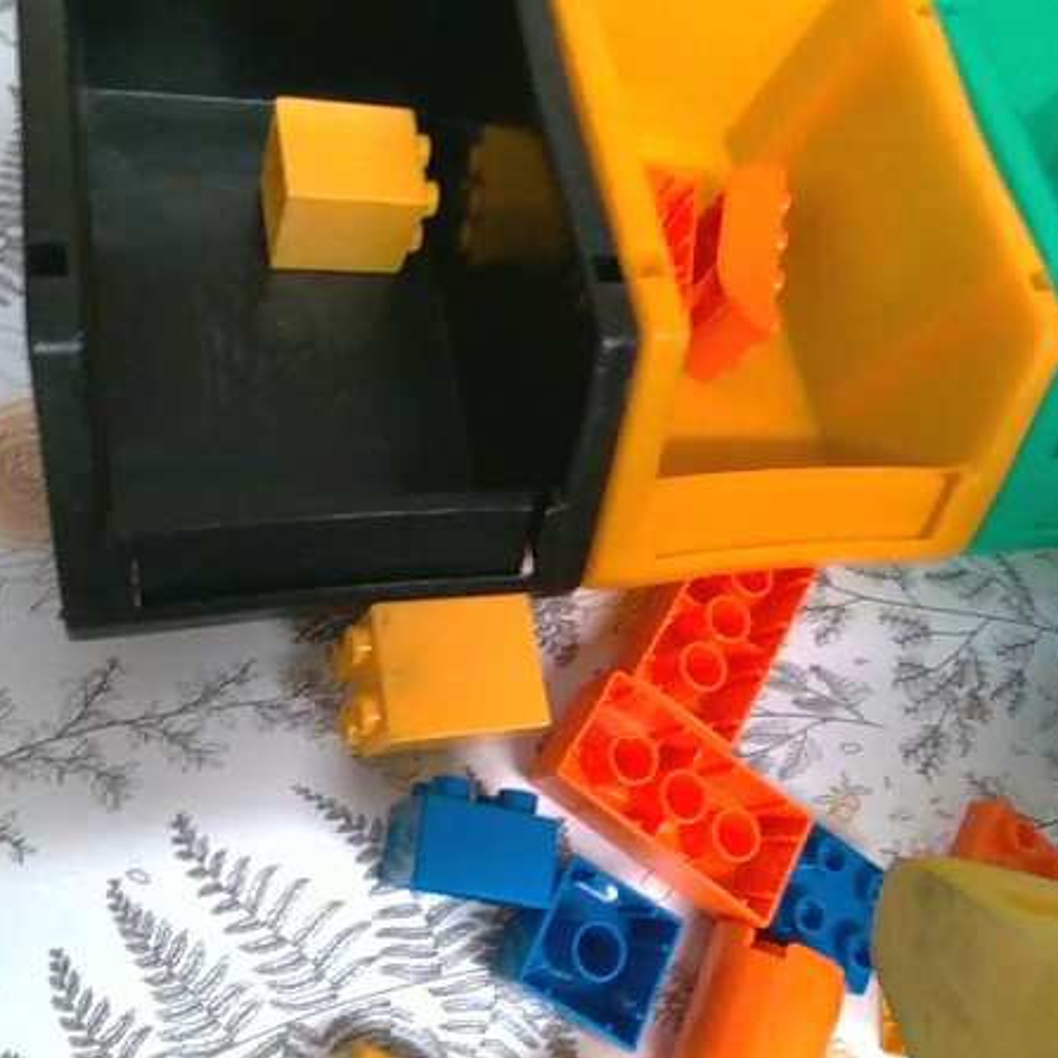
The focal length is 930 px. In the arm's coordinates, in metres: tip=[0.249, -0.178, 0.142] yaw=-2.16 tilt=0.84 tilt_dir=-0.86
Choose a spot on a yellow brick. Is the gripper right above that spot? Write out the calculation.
Yellow brick: at (443, 673)
Spot straight below the gripper: (253, 909)
Offset right in the image ≈ 0.037 m
Offset up in the image ≈ 0.049 m
Image right, in the arm's axes = (cos(yaw), sin(yaw)) = (cos(-2.16), sin(-2.16)) = (-0.556, -0.831)
Image up, in the arm's axes = (-sin(yaw), cos(yaw)) = (0.831, -0.556)
Move = offset right * image right + offset up * image up = 0.037 * (-0.556, -0.831) + 0.049 * (0.831, -0.556) = (0.020, -0.058) m
New position = tip + move = (0.249, -0.178) + (0.020, -0.058) = (0.269, -0.236) m
Distance to move = sqrt(0.020^2 + (-0.058)^2) = 0.061 m
Lined up (within 0.02 m)? 0.061 >= 0.02, so no
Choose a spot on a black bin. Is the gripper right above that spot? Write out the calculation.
Black bin: at (60, 427)
Spot straight below the gripper: (253, 909)
Offset right in the image ≈ -0.047 m
Offset up in the image ≈ 0.083 m
Image right, in the arm's axes = (cos(yaw), sin(yaw)) = (cos(-2.16), sin(-2.16)) = (-0.556, -0.831)
Image up, in the arm's axes = (-sin(yaw), cos(yaw)) = (0.831, -0.556)
Move = offset right * image right + offset up * image up = -0.047 * (-0.556, -0.831) + 0.083 * (0.831, -0.556) = (0.095, -0.007) m
New position = tip + move = (0.249, -0.178) + (0.095, -0.007) = (0.344, -0.185) m
Distance to move = sqrt(0.095^2 + (-0.007)^2) = 0.095 m
Lined up (within 0.02 m)? 0.095 >= 0.02, so no
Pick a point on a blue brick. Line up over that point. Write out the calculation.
Blue brick: at (467, 836)
Spot straight below the gripper: (253, 909)
Offset right in the image ≈ 0.042 m
Offset up in the image ≈ 0.013 m
Image right, in the arm's axes = (cos(yaw), sin(yaw)) = (cos(-2.16), sin(-2.16)) = (-0.556, -0.831)
Image up, in the arm's axes = (-sin(yaw), cos(yaw)) = (0.831, -0.556)
Move = offset right * image right + offset up * image up = 0.042 * (-0.556, -0.831) + 0.013 * (0.831, -0.556) = (-0.013, -0.042) m
New position = tip + move = (0.249, -0.178) + (-0.013, -0.042) = (0.236, -0.220) m
Distance to move = sqrt((-0.013)^2 + (-0.042)^2) = 0.044 m
Already lined up (within 0.02 m)? 0.044 >= 0.02, so no
